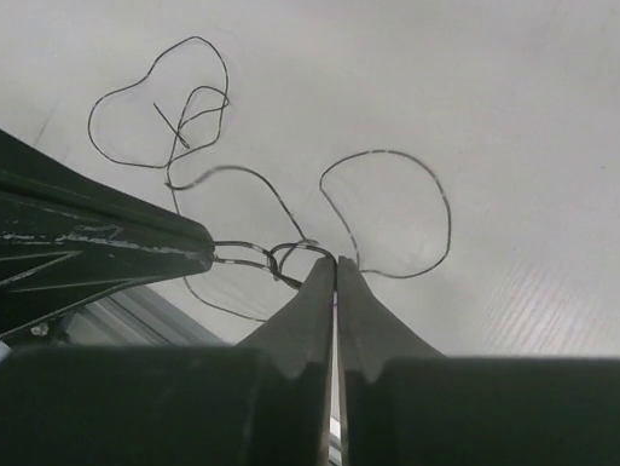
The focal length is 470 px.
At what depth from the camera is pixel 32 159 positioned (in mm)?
127

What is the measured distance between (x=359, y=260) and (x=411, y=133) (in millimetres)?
109

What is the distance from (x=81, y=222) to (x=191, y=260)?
37 millimetres

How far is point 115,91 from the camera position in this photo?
46.3 centimetres

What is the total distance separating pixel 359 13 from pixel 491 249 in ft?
0.741

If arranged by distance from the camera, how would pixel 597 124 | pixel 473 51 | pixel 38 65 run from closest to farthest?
pixel 597 124 → pixel 473 51 → pixel 38 65

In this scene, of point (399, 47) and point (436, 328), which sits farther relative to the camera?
point (399, 47)

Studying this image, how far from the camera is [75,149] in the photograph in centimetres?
47.2

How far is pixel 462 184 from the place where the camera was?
1.161 feet

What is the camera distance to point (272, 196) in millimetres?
400

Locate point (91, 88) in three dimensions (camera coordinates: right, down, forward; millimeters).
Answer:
(-216, -143, 473)

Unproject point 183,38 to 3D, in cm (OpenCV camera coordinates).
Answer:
(-11.9, -18.4, 44.5)

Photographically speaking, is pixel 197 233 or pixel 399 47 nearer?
pixel 197 233

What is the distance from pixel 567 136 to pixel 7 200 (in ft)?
1.140

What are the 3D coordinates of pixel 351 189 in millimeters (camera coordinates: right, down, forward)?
(34, -35, 380)

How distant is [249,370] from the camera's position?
0.110 feet

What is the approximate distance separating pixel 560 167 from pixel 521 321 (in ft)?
0.381

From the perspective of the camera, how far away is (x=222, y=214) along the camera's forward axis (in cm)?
41.3

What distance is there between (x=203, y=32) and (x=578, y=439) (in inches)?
18.54

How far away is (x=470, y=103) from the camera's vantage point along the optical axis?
0.359m

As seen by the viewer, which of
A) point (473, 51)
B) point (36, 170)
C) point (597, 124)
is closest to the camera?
point (36, 170)

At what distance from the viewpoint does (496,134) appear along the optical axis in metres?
0.350
